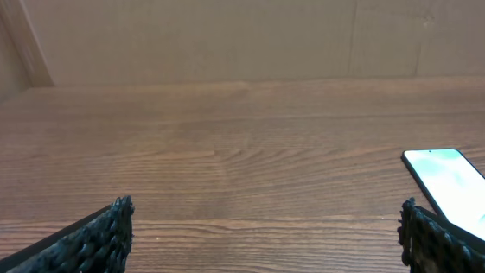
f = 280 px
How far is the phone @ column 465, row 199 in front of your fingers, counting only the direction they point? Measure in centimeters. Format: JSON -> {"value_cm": 16.2}
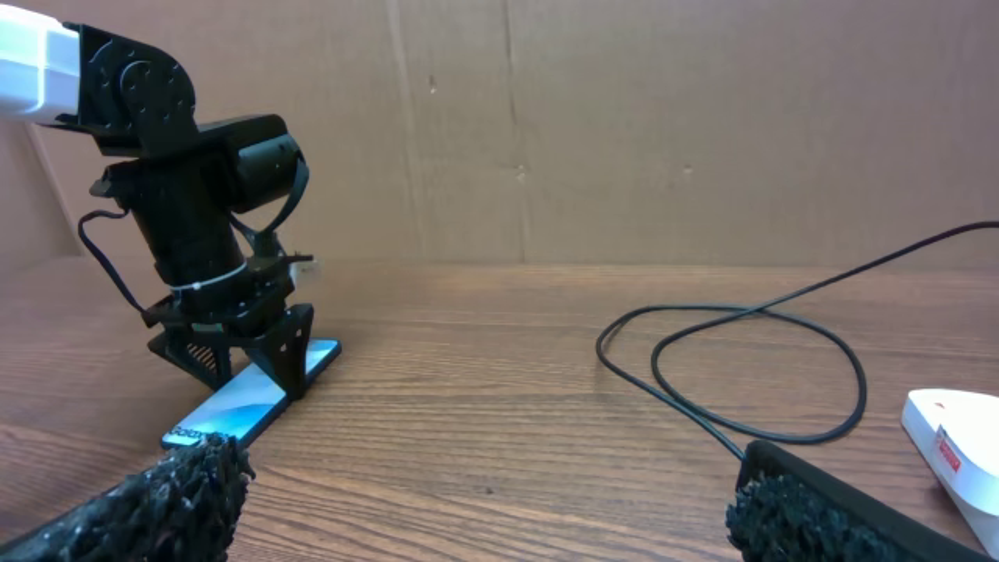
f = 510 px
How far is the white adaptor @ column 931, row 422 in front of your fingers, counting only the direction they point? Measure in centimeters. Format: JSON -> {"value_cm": 16.9}
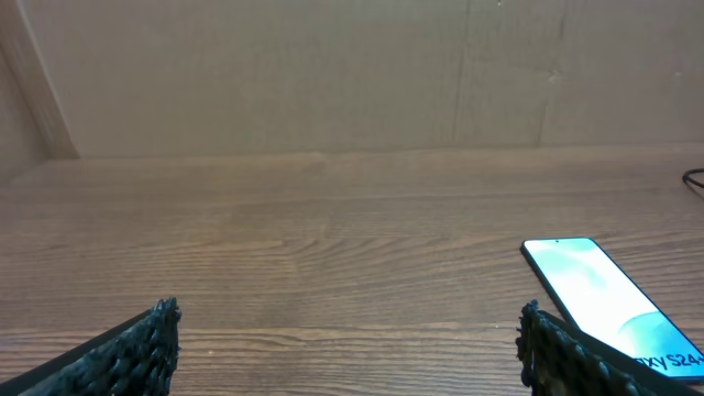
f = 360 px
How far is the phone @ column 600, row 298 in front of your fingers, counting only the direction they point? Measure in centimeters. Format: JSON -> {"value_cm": 16.5}
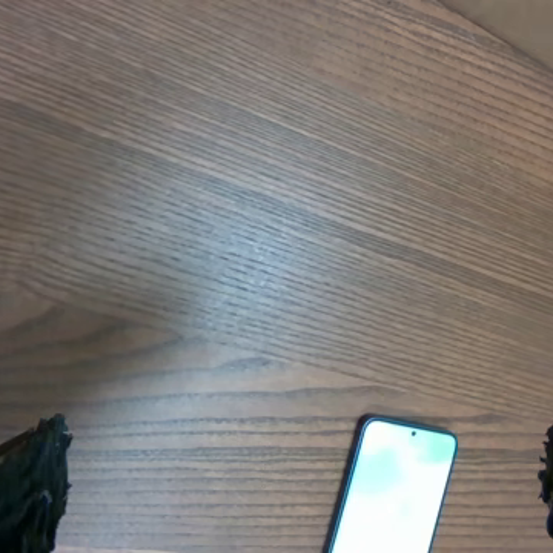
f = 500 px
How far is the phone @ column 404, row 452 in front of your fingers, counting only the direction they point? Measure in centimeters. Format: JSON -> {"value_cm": 17.1}
